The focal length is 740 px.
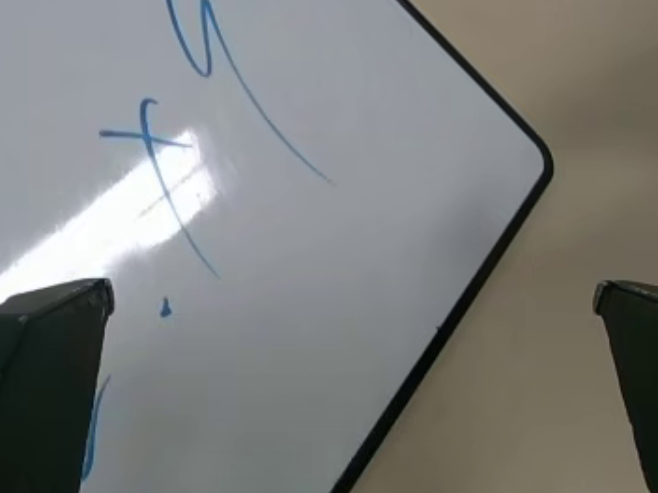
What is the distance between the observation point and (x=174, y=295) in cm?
20.0

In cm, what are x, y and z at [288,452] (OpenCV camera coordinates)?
(-1.1, 5.6, 19.9)

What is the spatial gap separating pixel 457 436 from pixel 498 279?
0.213 feet

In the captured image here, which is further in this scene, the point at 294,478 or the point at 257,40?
the point at 257,40

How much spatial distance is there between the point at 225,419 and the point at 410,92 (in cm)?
14.1

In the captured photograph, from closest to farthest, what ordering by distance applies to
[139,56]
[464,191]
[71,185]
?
[71,185], [139,56], [464,191]

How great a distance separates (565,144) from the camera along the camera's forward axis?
312mm

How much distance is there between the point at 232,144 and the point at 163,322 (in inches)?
2.44

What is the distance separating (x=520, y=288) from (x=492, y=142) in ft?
0.198

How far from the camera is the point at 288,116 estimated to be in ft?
0.794

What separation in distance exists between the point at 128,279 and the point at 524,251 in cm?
14.4

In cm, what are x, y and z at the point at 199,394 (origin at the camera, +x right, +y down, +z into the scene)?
(-3.4, 3.9, 19.3)

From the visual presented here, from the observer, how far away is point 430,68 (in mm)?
284

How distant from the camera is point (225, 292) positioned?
208 mm

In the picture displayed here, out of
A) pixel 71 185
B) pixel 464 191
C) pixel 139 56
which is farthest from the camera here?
pixel 464 191

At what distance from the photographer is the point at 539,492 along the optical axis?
0.664 ft

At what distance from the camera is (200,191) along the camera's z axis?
21.6 cm

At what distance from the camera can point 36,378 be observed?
7.5 centimetres

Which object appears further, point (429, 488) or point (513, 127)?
point (513, 127)

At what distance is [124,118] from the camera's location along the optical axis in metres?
0.212

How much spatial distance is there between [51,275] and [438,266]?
0.405 ft

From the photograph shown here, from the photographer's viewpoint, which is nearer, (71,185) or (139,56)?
(71,185)

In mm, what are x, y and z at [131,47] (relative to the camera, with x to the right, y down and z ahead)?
(-60, -61, 223)
